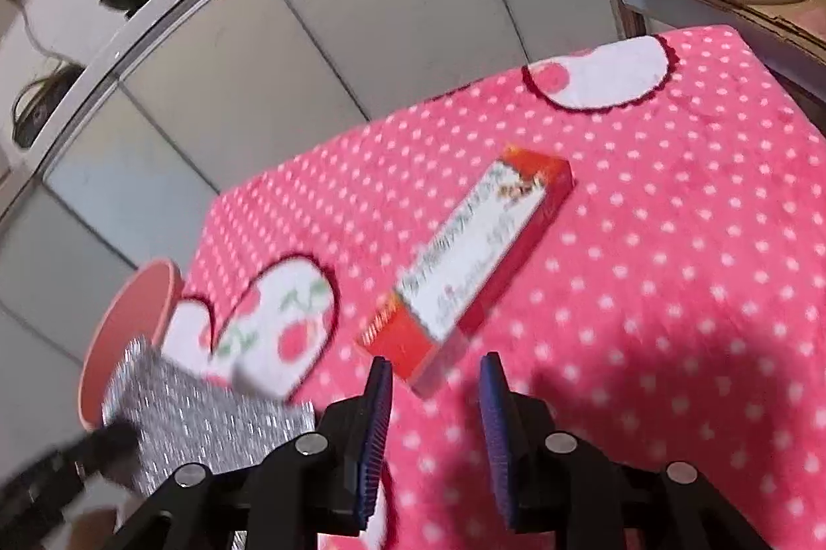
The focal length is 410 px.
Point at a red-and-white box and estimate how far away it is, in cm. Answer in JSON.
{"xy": [438, 305], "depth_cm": 17.9}
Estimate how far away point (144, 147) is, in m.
0.733
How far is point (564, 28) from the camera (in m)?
0.812
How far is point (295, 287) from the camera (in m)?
0.265
